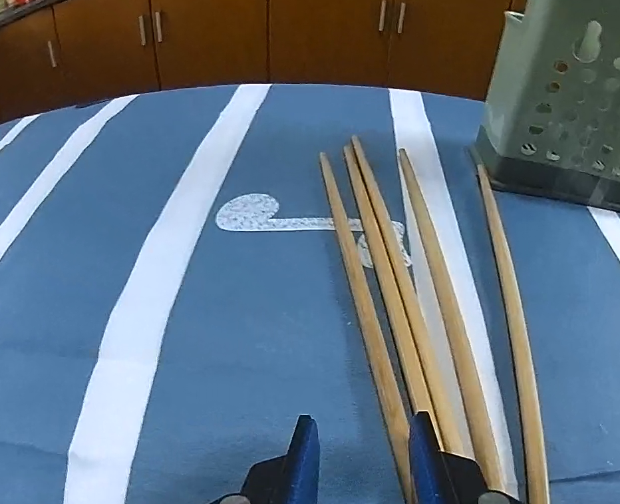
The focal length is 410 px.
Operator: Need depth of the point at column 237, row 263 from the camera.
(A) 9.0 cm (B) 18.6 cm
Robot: B
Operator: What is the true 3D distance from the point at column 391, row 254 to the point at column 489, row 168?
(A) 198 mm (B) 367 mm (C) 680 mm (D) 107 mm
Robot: D
